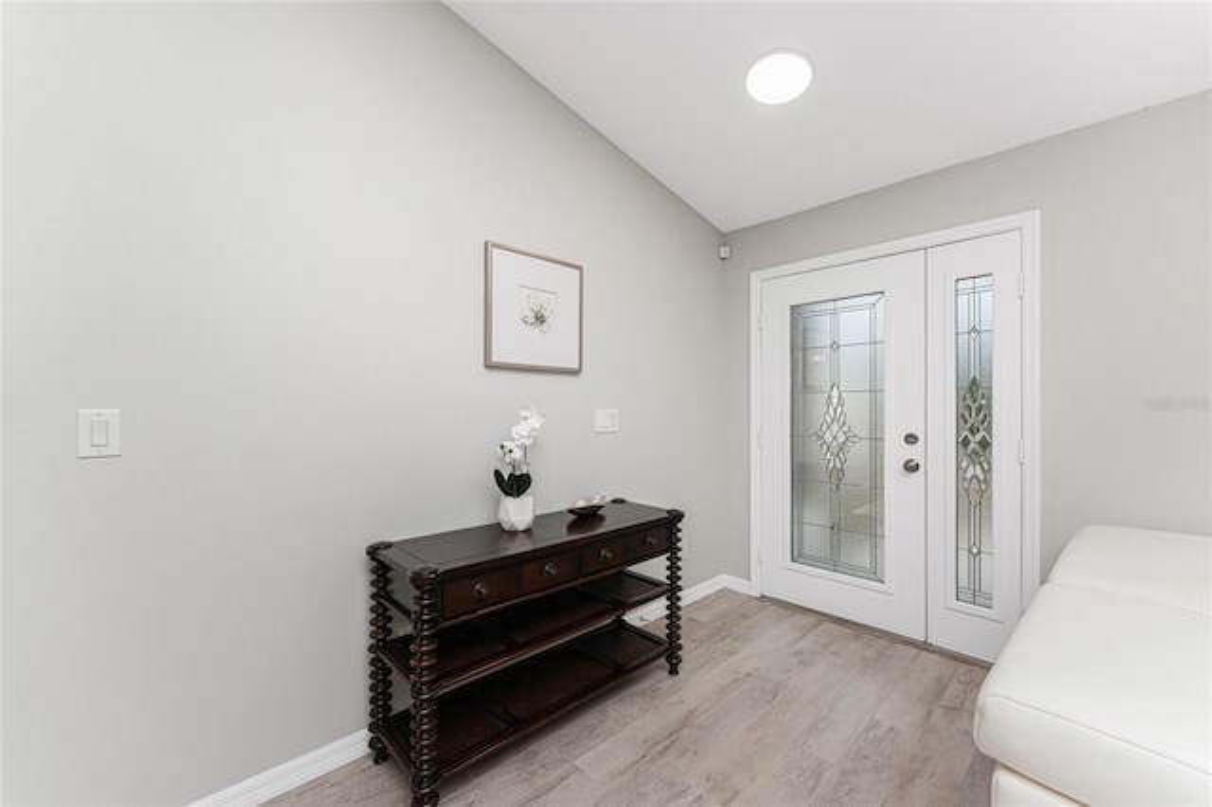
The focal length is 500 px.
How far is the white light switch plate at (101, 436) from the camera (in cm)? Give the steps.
Opposite edges: (98, 409), (98, 458)
Real span ≈ 12.9 cm
Apparent span = 458 - 409 = 49 px
Depth = focal length * real span / apparent span = 500 * 12.9 / 49 = 131.6 cm
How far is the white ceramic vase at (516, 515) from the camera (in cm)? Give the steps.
Opposite edges: (516, 496), (516, 532)
Real span ≈ 14.2 cm
Apparent span = 532 - 496 = 36 px
Depth = focal length * real span / apparent span = 500 * 14.2 / 36 = 197.2 cm
